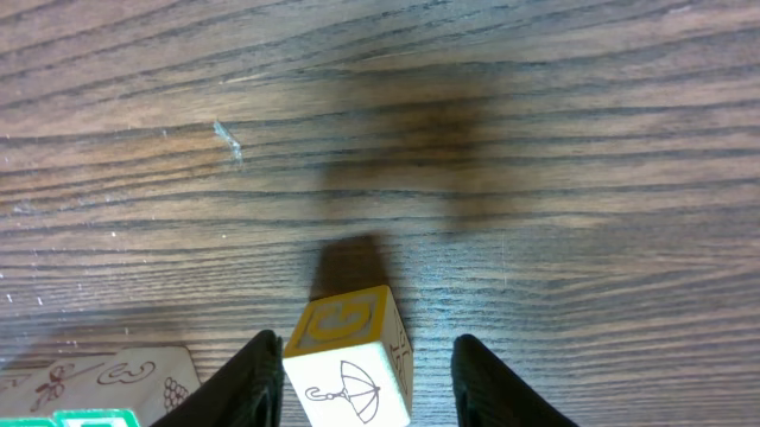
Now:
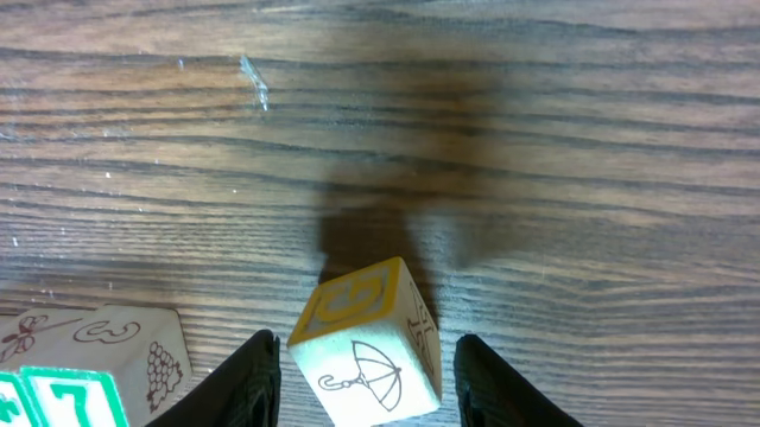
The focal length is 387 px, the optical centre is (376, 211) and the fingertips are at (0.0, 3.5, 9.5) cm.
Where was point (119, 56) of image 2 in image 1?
[112, 133]
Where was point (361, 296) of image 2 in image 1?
[350, 318]
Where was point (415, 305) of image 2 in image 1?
[396, 331]
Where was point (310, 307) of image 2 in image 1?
[302, 324]
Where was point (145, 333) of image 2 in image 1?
[160, 371]
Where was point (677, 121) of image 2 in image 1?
[596, 133]
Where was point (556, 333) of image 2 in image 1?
[526, 331]
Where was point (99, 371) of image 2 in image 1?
[121, 409]
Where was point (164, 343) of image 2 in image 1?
[178, 377]
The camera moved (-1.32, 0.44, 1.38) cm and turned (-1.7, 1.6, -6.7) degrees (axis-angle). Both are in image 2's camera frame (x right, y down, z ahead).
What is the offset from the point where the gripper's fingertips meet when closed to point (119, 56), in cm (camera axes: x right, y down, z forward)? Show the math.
Same point in image 1: (112, 133)
Lens distortion: small
Corrected for the turn = (112, 133) rotated by (1.7, -1.6, 6.7) degrees = (106, 88)
Parallax in y = 88 - 56 = 32 px
Pixels from centre = 88 - 211 = -123 px
Depth = (focal length * move down - pixels from centre * move ahead) / parallax = (387 * 0.44 - (-123) * 1.38) / 32 = (170.28 - (-169.74)) / 32 = 340.02 / 32 = 10.6 cm
Right of the camera ~ -7.2 cm
Down from the camera ~ -4.3 cm
Offset = (right, down, depth) - fingertips = (-7.2, -4.3, 10.6) - (0.0, 3.5, 9.5) = (-7.2, -7.8, 1.1) cm
Between the fingers? no
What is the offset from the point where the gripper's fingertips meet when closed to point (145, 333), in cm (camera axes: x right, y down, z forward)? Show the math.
Same point in image 1: (160, 371)
Lens distortion: small
Corrected for the turn = (160, 371) rotated by (1.7, -1.6, 6.7) degrees = (131, 333)
Parallax in x = 131 - 145 = -14 px
Pixels from centre = 131 - 376 = -245 px
Depth = (focal length * move right - pixels from centre * move ahead) / parallax = (387 * (-1.32) - (-245) * 1.38) / (-14) = (-510.84 - (-338.1)) / (-14) = -172.74 / (-14) = 12.3 cm
Right of the camera = (x - centre x) * depth / focal length = (145 - 376) * 12.3 / 387 = -7.3 cm
Down from the camera = (y - centre y) * depth / focal length = (333 - 211) * 12.3 / 387 = 3.9 cm
Offset = (right, down, depth) - fingertips = (-7.3, 3.9, 12.3) - (0.0, 3.5, 9.5) = (-7.3, 0.4, 2.8) cm
Between the fingers? no
